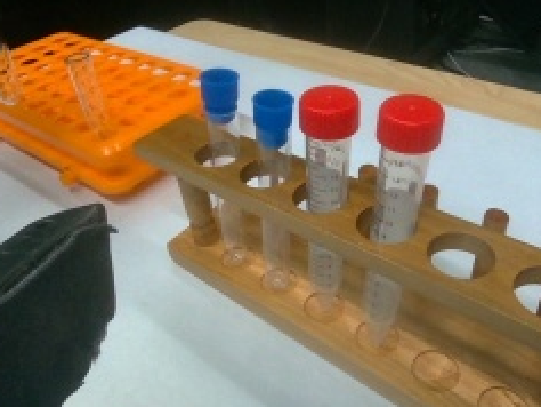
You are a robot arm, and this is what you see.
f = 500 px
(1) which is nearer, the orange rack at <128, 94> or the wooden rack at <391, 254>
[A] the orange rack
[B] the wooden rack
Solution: B
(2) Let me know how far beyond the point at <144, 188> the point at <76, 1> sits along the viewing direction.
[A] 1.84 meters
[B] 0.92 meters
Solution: B
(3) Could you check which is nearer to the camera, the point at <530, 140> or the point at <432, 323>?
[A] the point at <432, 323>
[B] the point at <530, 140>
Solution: A
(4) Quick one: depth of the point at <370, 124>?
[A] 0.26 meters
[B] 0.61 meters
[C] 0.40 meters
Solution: C
